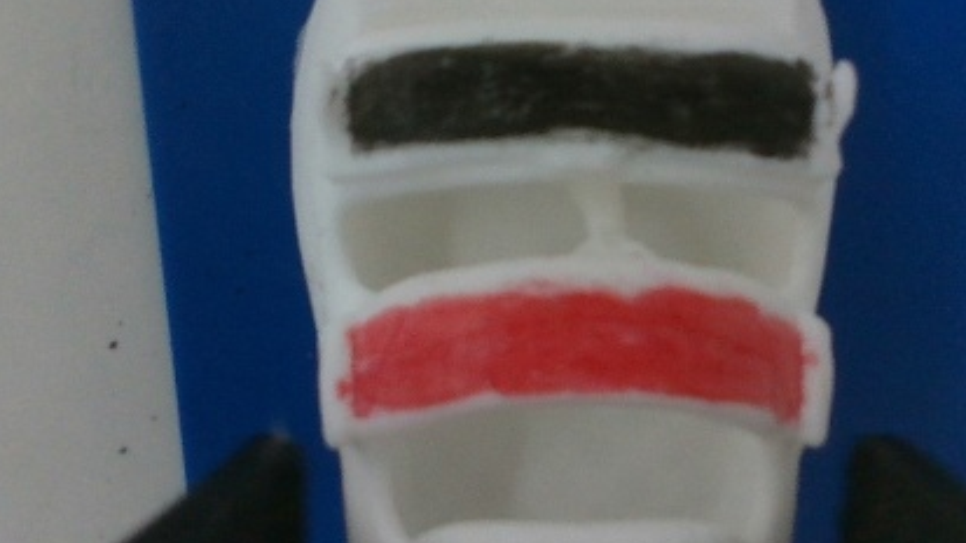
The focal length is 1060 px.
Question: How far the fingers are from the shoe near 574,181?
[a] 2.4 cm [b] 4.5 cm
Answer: [b] 4.5 cm

